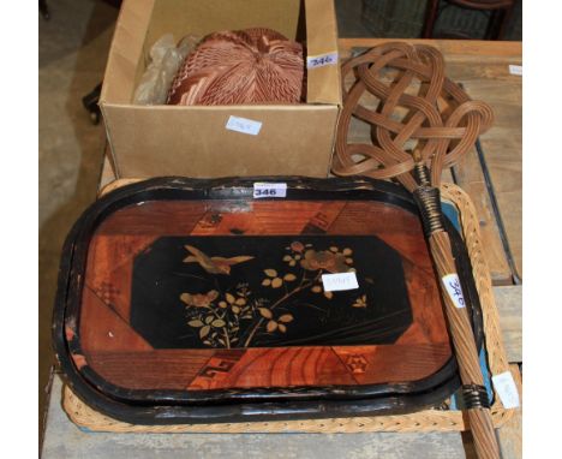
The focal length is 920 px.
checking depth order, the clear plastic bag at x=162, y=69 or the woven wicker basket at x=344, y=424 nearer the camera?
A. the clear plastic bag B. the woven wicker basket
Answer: B
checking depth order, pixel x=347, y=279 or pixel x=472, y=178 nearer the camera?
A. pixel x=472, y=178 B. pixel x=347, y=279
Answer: B
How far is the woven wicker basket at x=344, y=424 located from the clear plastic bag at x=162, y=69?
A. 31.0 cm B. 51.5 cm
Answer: B
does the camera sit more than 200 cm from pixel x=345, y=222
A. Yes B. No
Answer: B
